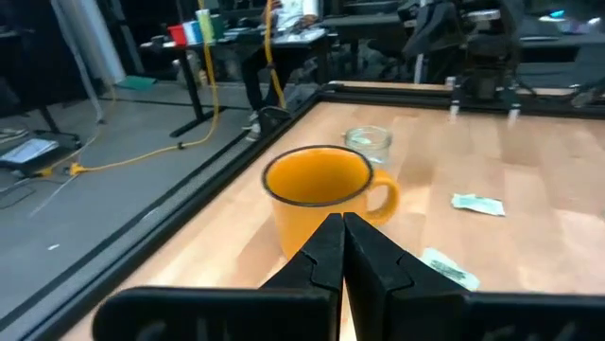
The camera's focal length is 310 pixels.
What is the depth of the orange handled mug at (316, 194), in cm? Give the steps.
Actual span ≈ 12.4 cm
Opposite edges: (273, 211), (381, 170)
Span in the image = √((381 − 273)² + (211 − 170)²) = 116 px
Distance = focal length × actual span ÷ span in the image = 310 × 12.4 ÷ 116 = 33.1 cm
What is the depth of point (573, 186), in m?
0.41
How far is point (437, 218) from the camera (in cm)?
37.8
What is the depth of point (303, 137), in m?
0.61
